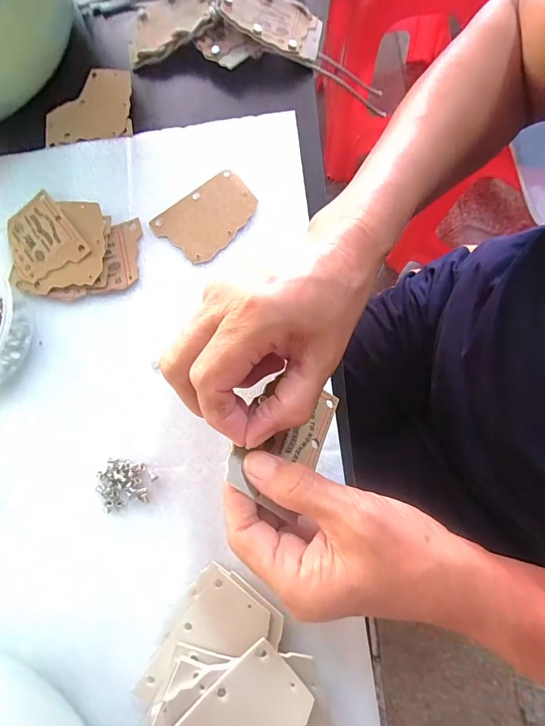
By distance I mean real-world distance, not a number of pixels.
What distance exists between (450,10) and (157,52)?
742mm

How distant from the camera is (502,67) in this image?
0.23 meters

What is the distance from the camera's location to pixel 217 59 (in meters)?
0.32

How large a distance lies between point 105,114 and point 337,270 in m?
0.29

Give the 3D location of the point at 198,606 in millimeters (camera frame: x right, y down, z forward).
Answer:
(-46, 152, 228)

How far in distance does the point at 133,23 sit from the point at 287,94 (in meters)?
0.17

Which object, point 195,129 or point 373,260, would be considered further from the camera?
point 195,129

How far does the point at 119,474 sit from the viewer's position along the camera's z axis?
0.821 feet

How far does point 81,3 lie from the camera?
1.170 ft

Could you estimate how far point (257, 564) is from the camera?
0.571 feet

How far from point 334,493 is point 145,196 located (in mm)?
269

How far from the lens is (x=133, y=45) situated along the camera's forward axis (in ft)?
1.12

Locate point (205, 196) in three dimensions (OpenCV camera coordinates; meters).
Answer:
(-0.053, -0.132, 0.289)

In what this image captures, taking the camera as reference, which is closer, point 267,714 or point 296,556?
point 296,556

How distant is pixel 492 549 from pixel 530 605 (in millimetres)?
190

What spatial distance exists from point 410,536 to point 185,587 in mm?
151

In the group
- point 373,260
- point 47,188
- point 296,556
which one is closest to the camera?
point 296,556

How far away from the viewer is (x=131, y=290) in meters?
0.28

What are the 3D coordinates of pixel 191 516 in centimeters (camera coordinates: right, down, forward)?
(-5.5, 10.4, 24.6)

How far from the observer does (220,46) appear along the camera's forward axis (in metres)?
0.31

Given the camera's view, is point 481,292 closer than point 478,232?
Yes

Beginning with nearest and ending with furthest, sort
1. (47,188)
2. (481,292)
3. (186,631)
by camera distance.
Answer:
(186,631) → (47,188) → (481,292)

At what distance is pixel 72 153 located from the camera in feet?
1.03
